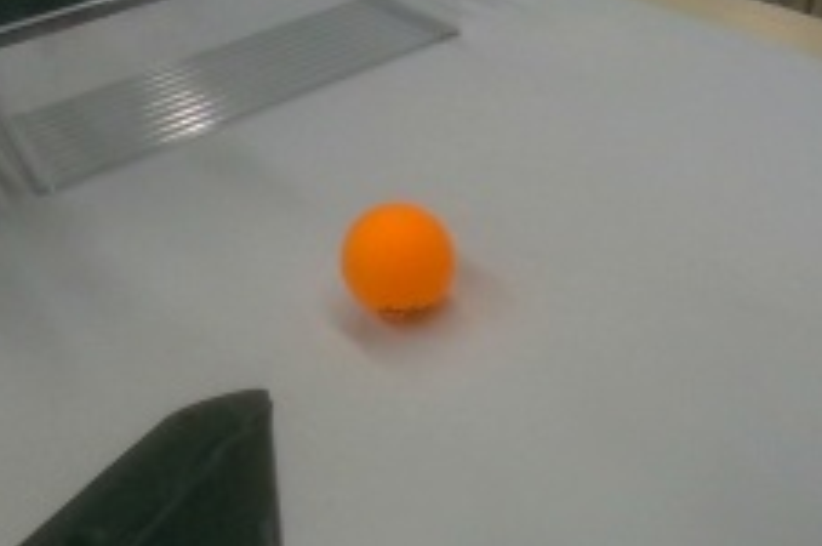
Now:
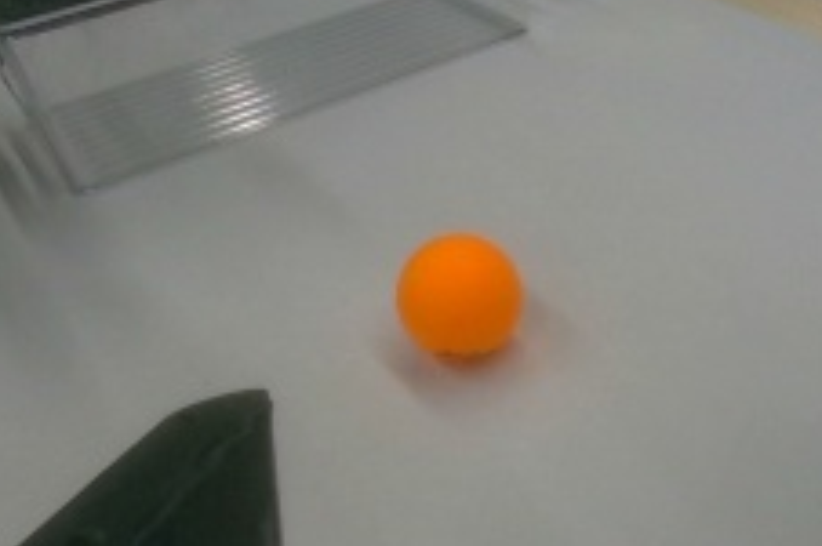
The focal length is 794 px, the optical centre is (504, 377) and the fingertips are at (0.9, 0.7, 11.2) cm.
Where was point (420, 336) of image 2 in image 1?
[363, 296]
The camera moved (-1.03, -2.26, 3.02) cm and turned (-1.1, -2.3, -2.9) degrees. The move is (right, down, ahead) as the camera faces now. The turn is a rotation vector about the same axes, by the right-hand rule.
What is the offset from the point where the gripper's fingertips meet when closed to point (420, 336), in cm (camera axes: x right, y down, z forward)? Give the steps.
Match in image 1: (363, 296)
Lens distortion: small
With the camera's turn undone = (363, 296) rotated by (1.1, 2.3, 2.9) degrees = (400, 275)
Disparity in y = 275 - 336 = -61 px
Pixels from centre = 275 - 377 = -102 px
Depth = (focal length * move down - pixels from centre * move ahead) / disparity = (794 * (-2.26) - (-102) * 3.02) / (-61) = (-1794.44 - (-308.04)) / (-61) = -1486.4 / (-61) = 24.4 cm
Right of the camera = (x - centre x) * depth / focal length = (420 - 504) * 24.4 / 794 = -2.6 cm
Down from the camera = (y - centre y) * depth / focal length = (336 - 377) * 24.4 / 794 = -1.3 cm
From the fingertips = (right, down, depth) - fingertips = (-2.6, -1.3, 24.4) - (0.9, 0.7, 11.2) = (-3.5, -2.0, 13.2) cm
Between the fingers? no
